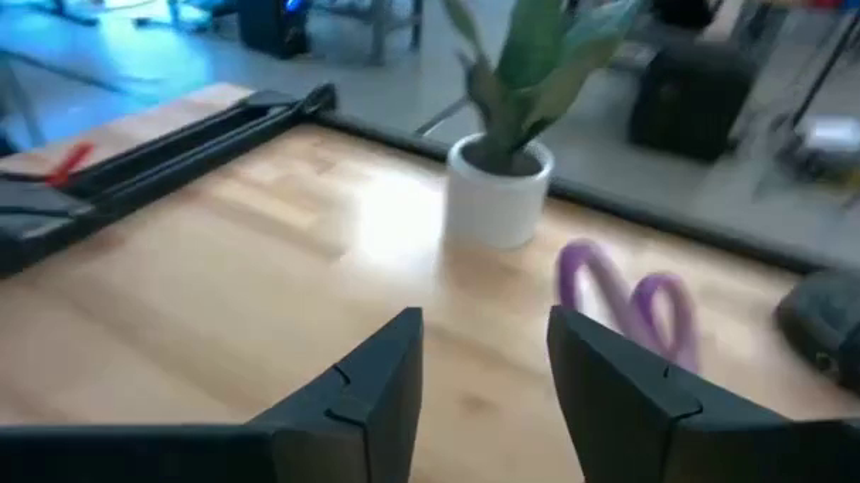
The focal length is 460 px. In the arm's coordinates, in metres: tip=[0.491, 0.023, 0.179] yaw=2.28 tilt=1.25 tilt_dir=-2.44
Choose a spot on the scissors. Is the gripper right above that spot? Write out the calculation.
Scissors: at (682, 340)
Where the gripper would land: below the image
Gap right in the image ≈ 0.182 m
Gap up in the image ≈ 0.171 m
Image right, in the arm's axes = (cos(yaw), sin(yaw)) = (cos(2.28), sin(2.28)) = (-0.651, 0.759)
Image up, in the arm's axes = (-sin(yaw), cos(yaw)) = (-0.759, -0.651)
Move = gap right * image right + gap up * image up = 0.182 * (-0.651, 0.759) + 0.171 * (-0.759, -0.651) = (-0.248, 0.027) m
Goal = tip + move = (0.491, 0.023) + (-0.248, 0.027) = (0.243, 0.050) m
Distance to move = sqrt((-0.248)^2 + 0.027^2) = 0.249 m
Lined up (within 0.02 m)? 0.249 >= 0.02, so no
